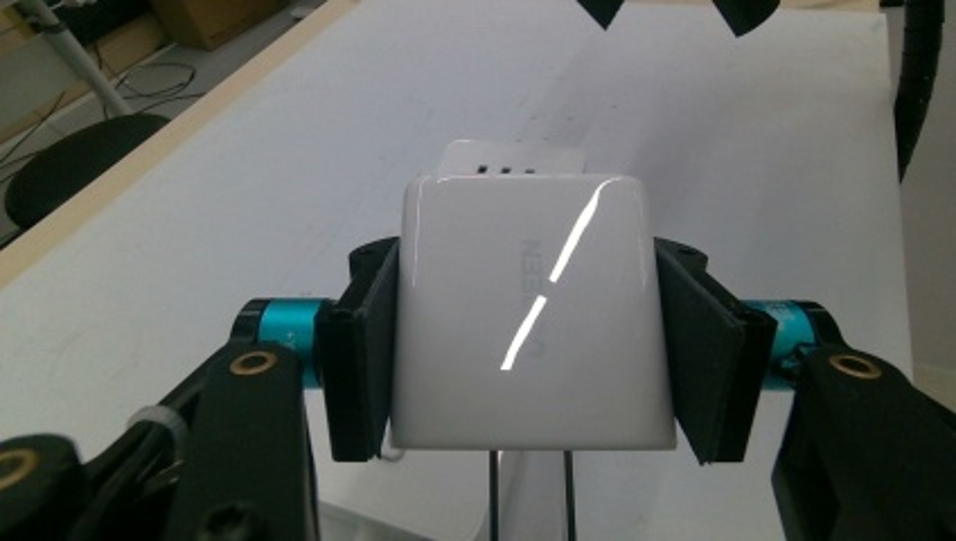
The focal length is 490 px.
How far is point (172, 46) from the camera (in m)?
2.260
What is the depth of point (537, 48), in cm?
42.9
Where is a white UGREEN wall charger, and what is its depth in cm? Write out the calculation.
Position in the image: (533, 361)
Endpoints: (400, 295), (657, 295)
Size in the image = 657 - 400 = 257 px
True size ≈ 5.0 cm
Depth = focal length × true size / size in the image = 490 × 5.0 / 257 = 9.5 cm
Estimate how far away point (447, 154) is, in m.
0.299
